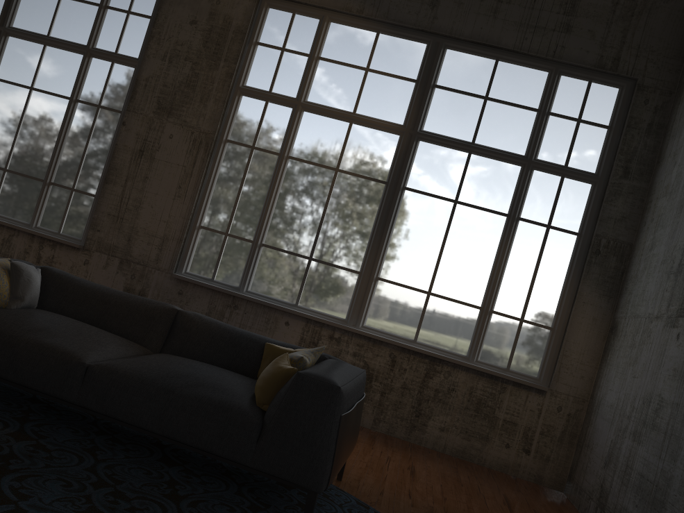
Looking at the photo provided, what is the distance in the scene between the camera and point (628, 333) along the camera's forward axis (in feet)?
18.7

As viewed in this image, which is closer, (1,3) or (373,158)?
(373,158)

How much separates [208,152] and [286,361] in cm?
409

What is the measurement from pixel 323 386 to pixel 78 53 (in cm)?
609

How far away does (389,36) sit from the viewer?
6987 mm

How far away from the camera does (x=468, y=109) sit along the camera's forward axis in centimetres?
679

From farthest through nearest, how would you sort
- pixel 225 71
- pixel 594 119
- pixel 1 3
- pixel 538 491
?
pixel 1 3, pixel 225 71, pixel 594 119, pixel 538 491

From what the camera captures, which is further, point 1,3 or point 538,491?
point 1,3

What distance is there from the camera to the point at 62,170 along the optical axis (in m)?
7.32

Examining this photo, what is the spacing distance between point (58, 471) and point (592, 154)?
5.81 meters

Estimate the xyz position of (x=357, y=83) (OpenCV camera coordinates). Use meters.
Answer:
(0.18, -1.94, 6.98)

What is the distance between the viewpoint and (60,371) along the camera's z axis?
344 centimetres

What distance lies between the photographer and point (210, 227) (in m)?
7.02

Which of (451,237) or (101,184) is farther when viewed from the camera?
(101,184)

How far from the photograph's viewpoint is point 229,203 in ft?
23.0

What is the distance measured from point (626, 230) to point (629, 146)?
35.1 inches

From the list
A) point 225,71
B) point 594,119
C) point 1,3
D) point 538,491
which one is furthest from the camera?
point 1,3

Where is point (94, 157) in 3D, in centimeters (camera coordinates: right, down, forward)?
(-292, -116, 728)

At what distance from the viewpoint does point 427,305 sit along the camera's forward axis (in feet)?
21.8

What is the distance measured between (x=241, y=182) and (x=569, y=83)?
3751mm

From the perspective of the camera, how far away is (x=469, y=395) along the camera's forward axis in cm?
641

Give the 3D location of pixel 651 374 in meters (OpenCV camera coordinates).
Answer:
(2.47, 0.94, 4.90)

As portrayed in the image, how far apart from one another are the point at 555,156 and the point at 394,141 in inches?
68.1
